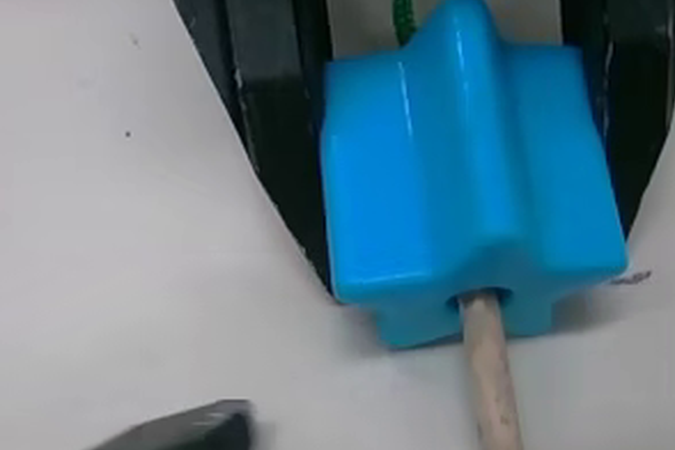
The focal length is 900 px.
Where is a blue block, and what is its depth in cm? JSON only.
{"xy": [464, 154], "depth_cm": 9.3}
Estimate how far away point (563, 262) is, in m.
0.096
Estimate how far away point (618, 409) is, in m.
0.111
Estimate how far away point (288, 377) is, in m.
0.112
